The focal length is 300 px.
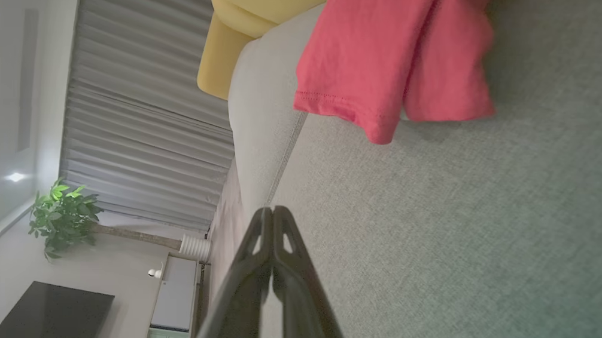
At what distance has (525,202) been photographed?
0.416ft

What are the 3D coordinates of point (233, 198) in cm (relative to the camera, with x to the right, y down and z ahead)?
(-71.2, 30.8, 301.4)

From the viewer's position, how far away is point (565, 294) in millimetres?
106

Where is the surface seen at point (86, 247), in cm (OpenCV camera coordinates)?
(-240.3, 87.5, 298.5)

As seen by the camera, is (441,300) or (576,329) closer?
(576,329)

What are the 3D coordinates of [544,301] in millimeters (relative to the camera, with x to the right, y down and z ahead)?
(89, 49, 110)

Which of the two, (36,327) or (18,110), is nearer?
(36,327)

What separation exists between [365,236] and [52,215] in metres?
3.60

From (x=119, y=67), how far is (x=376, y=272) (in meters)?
3.88

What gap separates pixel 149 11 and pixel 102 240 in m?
2.64

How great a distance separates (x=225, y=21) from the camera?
2.20 metres

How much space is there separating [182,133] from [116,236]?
148.6 centimetres

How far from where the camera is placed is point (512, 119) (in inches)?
5.62

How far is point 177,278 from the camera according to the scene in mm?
2718

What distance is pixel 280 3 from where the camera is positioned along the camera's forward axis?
3.266 ft

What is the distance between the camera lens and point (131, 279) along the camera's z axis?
2850mm

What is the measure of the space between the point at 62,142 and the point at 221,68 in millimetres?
2389

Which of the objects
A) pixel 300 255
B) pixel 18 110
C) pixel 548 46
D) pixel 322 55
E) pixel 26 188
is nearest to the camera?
pixel 300 255

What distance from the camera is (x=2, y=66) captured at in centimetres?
242.4

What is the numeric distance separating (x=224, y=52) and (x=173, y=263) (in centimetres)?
212.8

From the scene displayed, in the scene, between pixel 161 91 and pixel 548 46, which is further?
pixel 161 91

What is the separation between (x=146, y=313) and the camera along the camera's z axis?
8.444 feet

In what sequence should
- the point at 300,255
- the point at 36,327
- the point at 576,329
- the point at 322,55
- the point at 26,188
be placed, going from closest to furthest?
1. the point at 300,255
2. the point at 576,329
3. the point at 322,55
4. the point at 36,327
5. the point at 26,188
